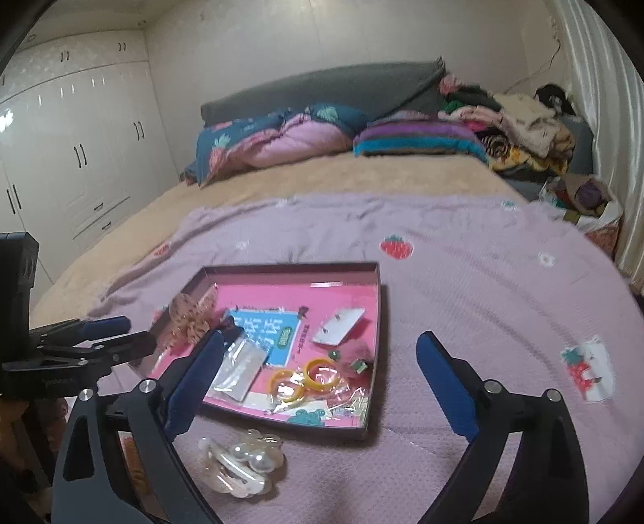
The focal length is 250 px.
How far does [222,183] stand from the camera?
1.199m

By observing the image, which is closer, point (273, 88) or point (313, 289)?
point (313, 289)

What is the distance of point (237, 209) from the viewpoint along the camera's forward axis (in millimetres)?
663

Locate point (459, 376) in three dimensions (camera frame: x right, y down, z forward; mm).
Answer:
(49, 41, 73)

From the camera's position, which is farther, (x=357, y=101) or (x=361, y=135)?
(x=357, y=101)

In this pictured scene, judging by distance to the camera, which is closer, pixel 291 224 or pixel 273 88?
pixel 291 224

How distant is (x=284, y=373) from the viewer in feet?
0.783

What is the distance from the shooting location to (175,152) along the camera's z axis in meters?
2.353

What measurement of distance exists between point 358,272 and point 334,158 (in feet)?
3.152

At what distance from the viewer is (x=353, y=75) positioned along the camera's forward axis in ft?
5.070

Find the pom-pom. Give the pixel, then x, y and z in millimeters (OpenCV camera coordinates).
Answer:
[357,352], at (33, 84, 221)

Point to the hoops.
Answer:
(320,373)

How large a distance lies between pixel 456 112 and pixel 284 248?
1446 mm

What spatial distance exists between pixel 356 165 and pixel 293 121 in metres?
0.550

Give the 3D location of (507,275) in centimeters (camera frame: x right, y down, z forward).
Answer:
(27.1, 1.8, 29.1)

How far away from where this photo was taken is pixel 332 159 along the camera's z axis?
3.686 ft

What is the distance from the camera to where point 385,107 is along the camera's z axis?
5.217 feet

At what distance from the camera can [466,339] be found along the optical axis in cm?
23.4

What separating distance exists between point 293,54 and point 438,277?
225.8 cm
